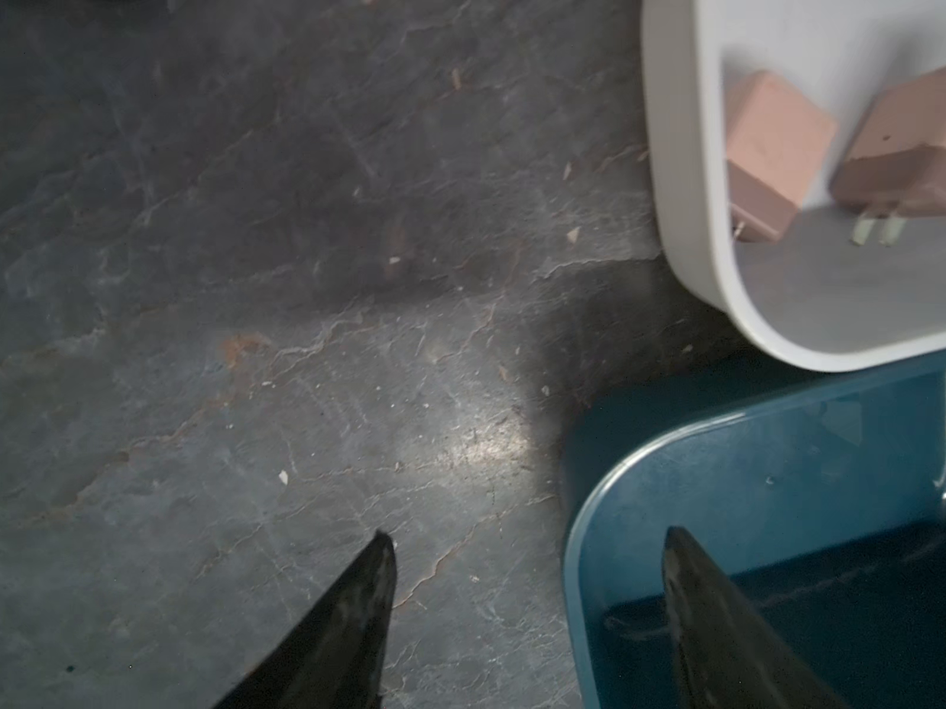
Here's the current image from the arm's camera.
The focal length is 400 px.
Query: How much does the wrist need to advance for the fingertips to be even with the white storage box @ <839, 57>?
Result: 5.3in.
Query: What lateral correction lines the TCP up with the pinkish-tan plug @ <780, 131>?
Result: 3.7in right.
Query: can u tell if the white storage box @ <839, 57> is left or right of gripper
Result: Right.
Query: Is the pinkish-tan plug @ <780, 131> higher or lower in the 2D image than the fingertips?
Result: Higher.
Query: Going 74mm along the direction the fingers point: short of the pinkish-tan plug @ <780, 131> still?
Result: Yes.
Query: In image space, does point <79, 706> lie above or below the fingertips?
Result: Below.
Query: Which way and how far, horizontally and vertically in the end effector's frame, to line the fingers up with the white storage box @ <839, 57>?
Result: 5.2in right, 4.5in up.
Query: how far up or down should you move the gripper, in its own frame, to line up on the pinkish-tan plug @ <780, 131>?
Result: 3.5in up.
